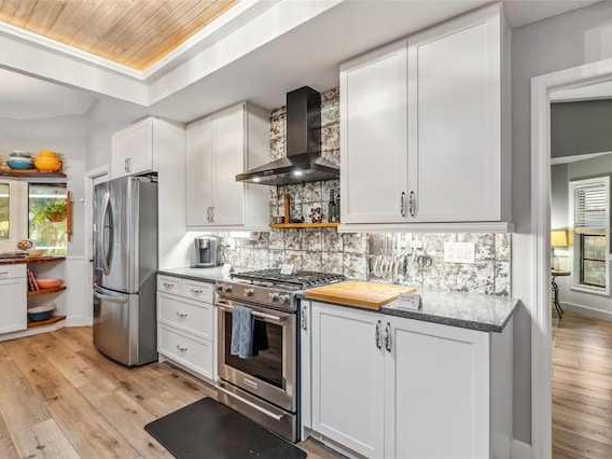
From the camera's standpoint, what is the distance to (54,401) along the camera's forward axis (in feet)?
8.44

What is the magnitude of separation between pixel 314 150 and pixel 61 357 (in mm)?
3417

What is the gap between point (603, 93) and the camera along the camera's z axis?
3.87 m

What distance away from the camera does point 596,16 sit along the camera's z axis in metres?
1.72

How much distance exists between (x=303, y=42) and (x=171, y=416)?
266 cm

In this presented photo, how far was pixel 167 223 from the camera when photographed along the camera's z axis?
342 cm

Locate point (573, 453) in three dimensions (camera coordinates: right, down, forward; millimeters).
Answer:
(1526, 1275, 1955)

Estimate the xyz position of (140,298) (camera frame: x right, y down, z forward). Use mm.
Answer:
(-1594, 668, 3186)

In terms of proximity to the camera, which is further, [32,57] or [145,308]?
[145,308]

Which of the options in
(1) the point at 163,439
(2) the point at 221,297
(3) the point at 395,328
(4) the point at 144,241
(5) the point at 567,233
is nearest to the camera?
(3) the point at 395,328

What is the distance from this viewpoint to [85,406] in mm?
2490

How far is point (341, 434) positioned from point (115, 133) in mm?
3996

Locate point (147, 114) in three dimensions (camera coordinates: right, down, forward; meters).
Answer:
(-1.62, -1.17, 3.37)

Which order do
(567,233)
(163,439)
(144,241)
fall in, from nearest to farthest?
1. (163,439)
2. (144,241)
3. (567,233)

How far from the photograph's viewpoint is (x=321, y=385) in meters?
2.01

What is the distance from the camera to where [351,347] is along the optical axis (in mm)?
1869

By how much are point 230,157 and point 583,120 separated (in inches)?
170

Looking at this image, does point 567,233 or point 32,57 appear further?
point 567,233

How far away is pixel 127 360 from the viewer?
3133mm

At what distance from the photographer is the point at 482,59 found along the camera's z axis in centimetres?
172

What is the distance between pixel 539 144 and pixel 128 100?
10.2ft

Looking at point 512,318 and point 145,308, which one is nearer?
point 512,318

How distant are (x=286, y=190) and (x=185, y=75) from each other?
48.9 inches
